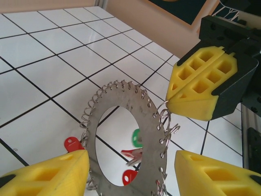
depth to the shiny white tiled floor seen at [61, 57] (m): 0.388
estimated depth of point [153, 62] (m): 0.539
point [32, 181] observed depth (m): 0.061
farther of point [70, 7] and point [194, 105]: point [70, 7]
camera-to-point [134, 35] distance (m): 0.632
